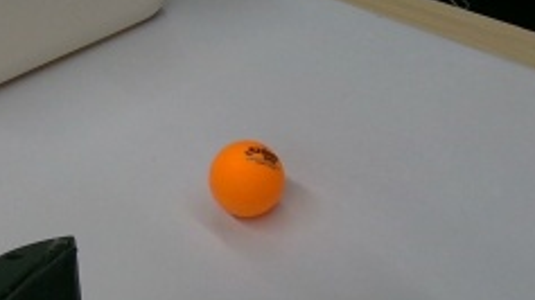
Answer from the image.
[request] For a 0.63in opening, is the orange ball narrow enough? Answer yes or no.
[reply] No
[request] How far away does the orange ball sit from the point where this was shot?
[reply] 10in
